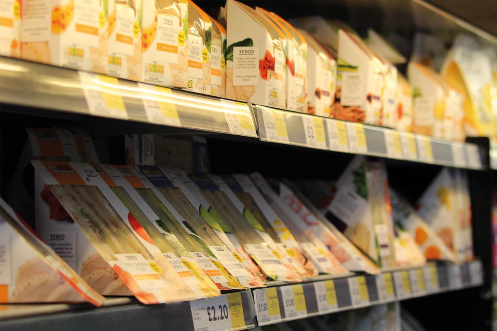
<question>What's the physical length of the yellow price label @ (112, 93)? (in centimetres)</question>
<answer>4.1</answer>
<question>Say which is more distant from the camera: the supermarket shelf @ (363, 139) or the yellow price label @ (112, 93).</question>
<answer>supermarket shelf</answer>
